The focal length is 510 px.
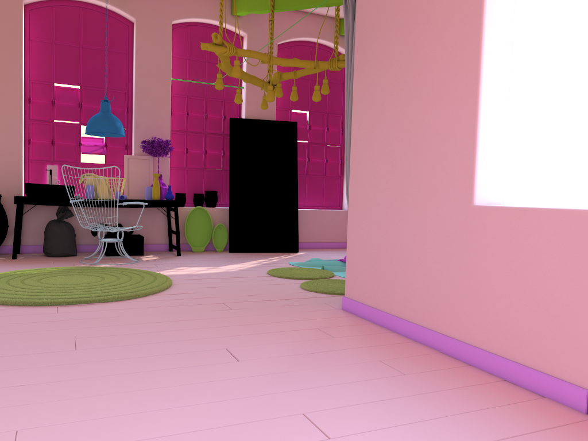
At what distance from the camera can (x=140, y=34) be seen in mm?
7726

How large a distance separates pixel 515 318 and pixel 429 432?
934mm

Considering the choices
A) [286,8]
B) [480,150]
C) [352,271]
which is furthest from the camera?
[286,8]

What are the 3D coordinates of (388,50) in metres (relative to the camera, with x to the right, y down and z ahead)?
(0.69, -1.29, 3.73)

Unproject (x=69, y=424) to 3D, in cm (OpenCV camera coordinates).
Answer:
(-90, 80, 204)

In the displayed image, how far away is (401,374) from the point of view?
9.03 feet

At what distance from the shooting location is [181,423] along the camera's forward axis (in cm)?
209

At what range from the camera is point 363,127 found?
159 inches

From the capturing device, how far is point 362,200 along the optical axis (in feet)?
13.3

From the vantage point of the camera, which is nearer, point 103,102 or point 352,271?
point 352,271

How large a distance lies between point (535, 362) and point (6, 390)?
2.56 m

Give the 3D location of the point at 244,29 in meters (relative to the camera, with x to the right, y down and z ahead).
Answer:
(-0.82, -3.24, 8.39)

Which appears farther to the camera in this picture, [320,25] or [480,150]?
[320,25]

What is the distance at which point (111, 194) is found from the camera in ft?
24.0

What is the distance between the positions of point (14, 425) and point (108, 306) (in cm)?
214

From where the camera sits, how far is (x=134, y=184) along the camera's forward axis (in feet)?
25.4

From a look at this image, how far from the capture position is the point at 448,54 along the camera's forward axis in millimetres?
3157

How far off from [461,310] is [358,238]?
1228 mm

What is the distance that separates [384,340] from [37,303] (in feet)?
8.97

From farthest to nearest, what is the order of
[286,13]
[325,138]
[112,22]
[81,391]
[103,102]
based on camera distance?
1. [325,138]
2. [286,13]
3. [112,22]
4. [103,102]
5. [81,391]

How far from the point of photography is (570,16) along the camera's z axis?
3.29 metres

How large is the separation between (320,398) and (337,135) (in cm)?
756

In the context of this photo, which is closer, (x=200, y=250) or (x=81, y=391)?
(x=81, y=391)
